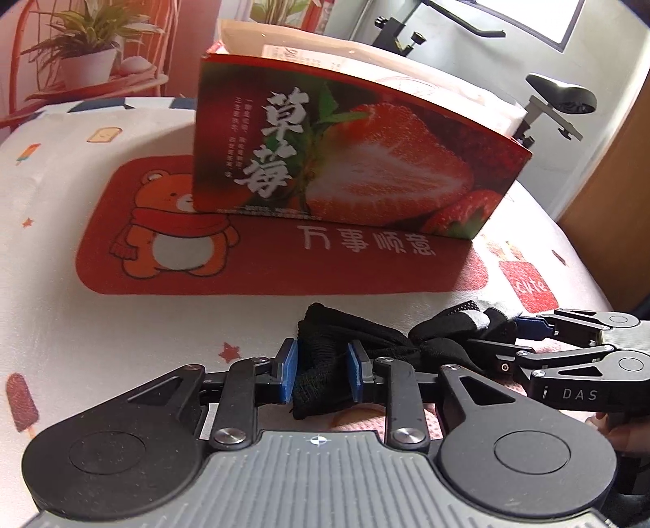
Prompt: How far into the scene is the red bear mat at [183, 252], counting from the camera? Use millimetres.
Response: about 205 mm

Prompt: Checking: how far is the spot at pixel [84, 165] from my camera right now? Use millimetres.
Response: about 235 mm

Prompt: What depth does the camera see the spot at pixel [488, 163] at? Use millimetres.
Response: about 239 mm

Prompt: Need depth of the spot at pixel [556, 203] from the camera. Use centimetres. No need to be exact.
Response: about 92 cm

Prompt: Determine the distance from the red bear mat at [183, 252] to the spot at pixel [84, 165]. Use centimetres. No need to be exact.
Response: about 18 cm

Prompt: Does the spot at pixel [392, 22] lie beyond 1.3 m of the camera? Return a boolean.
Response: false

